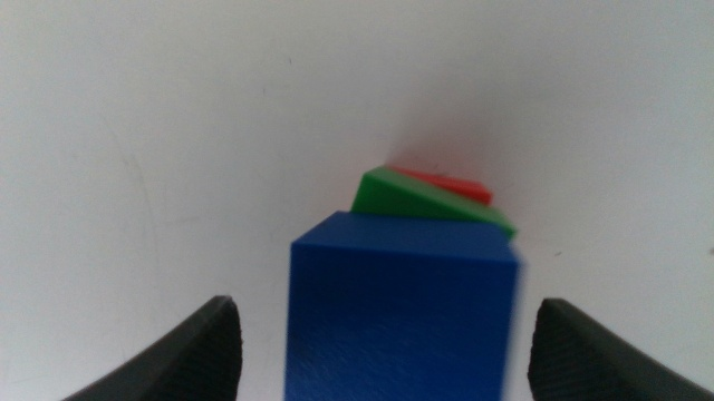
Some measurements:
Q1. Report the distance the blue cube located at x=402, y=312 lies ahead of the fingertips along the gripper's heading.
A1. roughly 0.6 inches

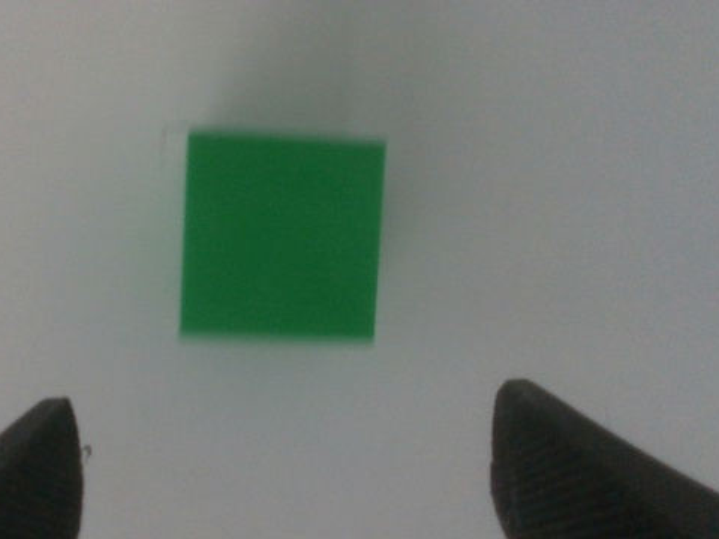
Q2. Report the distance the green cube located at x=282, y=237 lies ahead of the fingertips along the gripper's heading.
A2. roughly 2.0 inches

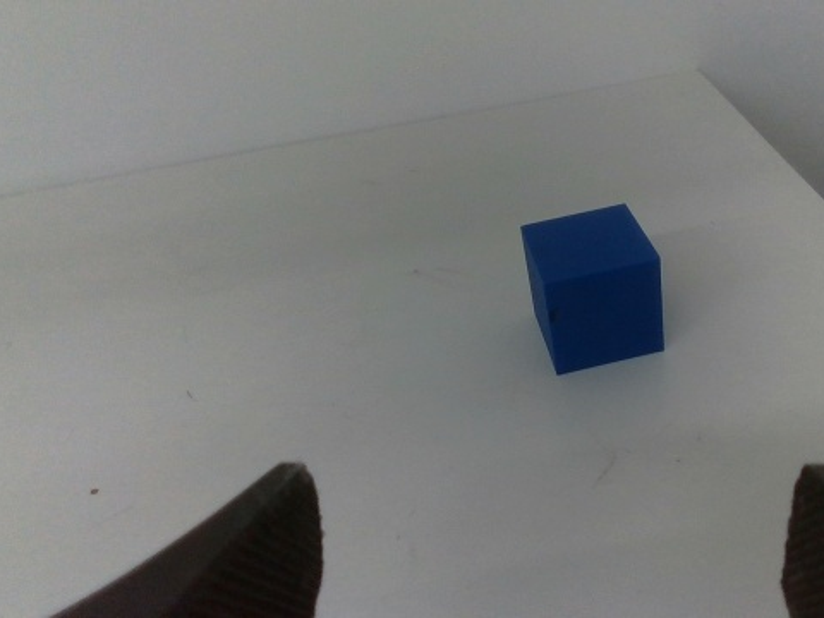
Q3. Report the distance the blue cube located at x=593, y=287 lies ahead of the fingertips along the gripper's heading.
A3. roughly 8.2 inches

